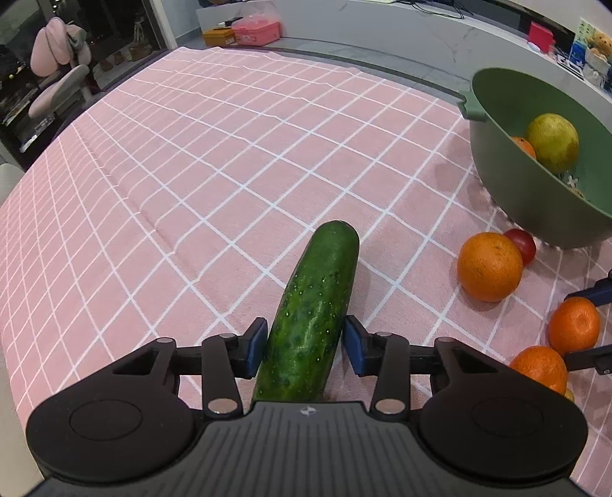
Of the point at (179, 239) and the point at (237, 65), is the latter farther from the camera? Yep
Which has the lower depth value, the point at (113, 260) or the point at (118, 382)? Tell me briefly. The point at (118, 382) is nearer.
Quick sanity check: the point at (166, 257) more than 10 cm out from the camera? Yep
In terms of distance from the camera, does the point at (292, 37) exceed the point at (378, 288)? Yep
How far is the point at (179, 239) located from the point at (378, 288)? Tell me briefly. Just about 16.7 cm.
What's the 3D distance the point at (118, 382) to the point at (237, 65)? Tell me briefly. I'd say 51.0 cm.
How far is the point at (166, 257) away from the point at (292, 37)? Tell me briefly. 194.1 cm or so.
